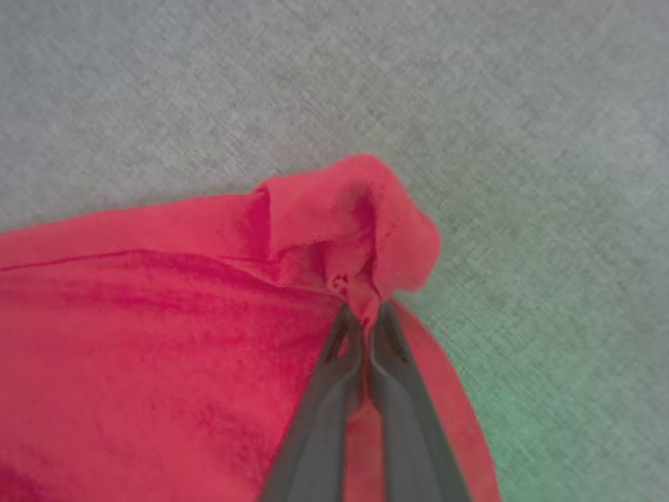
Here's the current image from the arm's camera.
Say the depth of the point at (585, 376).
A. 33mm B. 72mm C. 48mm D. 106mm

D. 106mm

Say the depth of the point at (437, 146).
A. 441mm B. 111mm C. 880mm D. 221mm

B. 111mm

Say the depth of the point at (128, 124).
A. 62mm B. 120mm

B. 120mm

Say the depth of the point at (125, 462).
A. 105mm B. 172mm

A. 105mm

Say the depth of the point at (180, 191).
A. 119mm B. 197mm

A. 119mm

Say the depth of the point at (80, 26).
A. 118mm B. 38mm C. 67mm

A. 118mm

